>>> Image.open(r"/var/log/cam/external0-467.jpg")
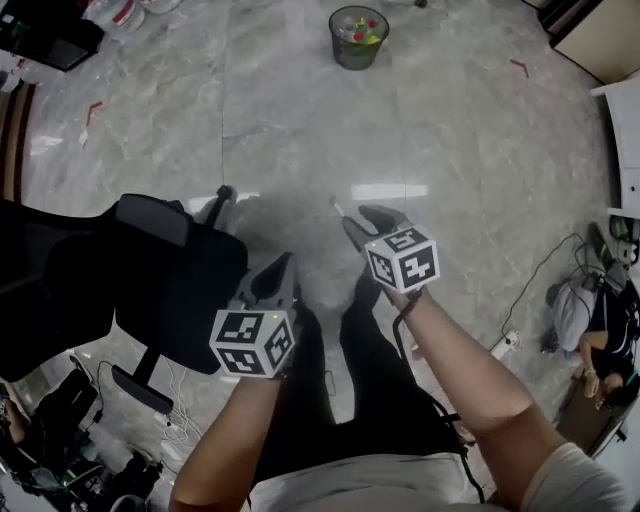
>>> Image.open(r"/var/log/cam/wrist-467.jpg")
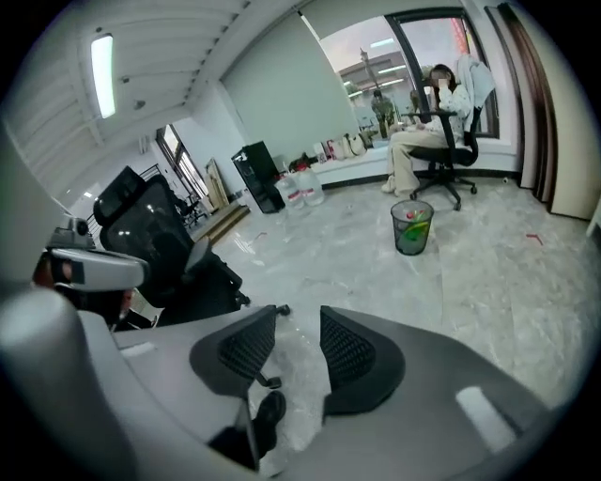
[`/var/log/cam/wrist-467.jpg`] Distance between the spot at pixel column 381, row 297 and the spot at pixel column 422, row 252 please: 40.4 cm.
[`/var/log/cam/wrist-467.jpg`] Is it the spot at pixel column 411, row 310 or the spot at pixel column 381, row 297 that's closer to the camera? The spot at pixel column 411, row 310.
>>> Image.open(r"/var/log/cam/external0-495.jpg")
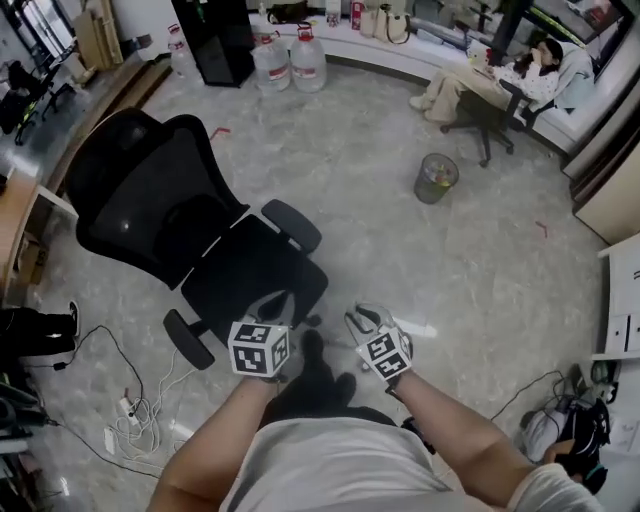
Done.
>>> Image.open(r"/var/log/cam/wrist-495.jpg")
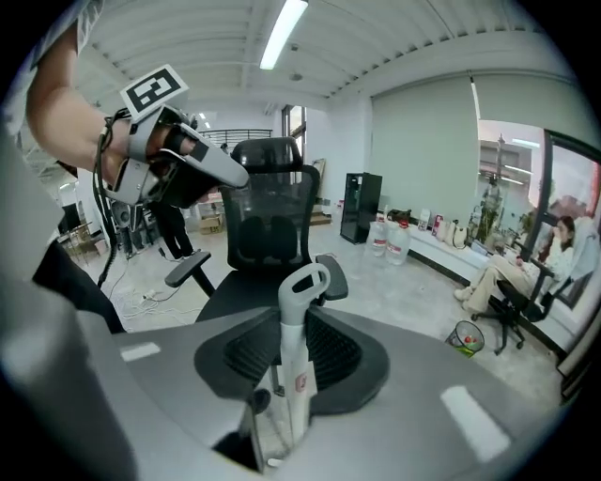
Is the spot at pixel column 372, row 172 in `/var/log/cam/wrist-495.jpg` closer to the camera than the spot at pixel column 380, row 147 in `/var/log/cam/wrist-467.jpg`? No.
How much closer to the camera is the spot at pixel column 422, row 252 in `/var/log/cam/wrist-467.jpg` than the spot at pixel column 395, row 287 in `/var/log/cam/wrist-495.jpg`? 54.9 cm.
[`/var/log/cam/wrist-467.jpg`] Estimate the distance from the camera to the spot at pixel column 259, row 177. 193.6 cm.
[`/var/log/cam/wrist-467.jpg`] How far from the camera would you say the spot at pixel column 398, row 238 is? 76.2 cm.
